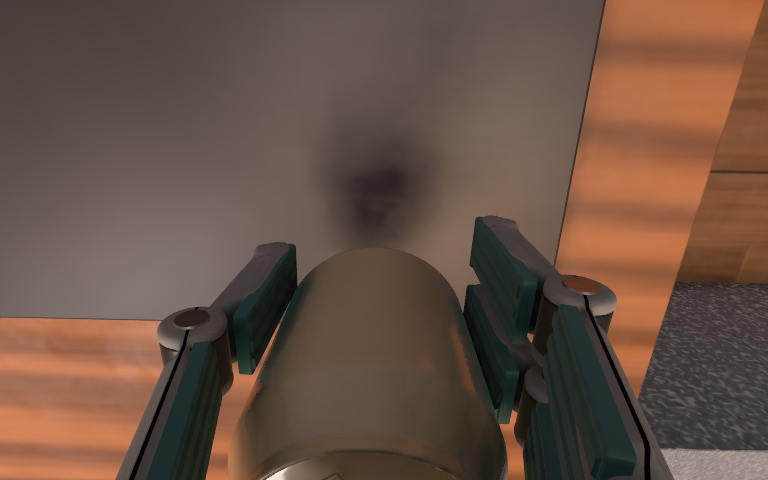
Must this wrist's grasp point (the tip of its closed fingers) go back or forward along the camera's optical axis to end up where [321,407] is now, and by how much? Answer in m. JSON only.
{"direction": "back", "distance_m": 0.052}

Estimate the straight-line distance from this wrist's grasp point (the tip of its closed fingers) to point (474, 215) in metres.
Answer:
0.11

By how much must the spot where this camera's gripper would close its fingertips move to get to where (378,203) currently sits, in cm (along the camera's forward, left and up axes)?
(9.4, 0.2, 3.7)

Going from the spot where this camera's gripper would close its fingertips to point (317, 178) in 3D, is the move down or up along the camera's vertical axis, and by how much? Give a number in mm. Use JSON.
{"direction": "up", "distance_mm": 50}

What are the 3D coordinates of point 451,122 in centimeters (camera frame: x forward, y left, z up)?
(20.7, -3.5, 6.1)

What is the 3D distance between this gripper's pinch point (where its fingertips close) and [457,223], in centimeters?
10.9

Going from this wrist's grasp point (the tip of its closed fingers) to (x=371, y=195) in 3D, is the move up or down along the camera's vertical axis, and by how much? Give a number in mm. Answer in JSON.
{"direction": "up", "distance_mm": 42}

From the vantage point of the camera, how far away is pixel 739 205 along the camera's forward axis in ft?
2.31

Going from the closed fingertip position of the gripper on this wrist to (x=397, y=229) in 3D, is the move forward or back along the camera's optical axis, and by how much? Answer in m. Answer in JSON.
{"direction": "forward", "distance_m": 0.099}

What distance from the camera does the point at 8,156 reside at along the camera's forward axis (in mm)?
216

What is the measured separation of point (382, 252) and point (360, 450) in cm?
7.3

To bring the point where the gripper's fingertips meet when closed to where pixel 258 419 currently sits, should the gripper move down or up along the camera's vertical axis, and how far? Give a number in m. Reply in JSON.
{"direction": "down", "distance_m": 0.020}

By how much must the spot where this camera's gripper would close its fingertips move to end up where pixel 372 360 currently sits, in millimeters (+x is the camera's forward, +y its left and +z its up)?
(-46, 2, -8)

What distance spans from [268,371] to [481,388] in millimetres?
50

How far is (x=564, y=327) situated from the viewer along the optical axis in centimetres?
7.7

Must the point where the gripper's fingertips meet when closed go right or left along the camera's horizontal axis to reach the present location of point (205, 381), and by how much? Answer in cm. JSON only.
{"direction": "left", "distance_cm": 3.4}

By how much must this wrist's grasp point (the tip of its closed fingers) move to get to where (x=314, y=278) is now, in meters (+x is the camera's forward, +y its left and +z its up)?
(0.002, 0.022, 0.004)

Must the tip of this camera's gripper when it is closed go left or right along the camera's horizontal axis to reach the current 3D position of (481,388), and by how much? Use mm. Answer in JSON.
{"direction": "right", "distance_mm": 24}

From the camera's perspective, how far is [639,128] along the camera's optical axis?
0.724 ft
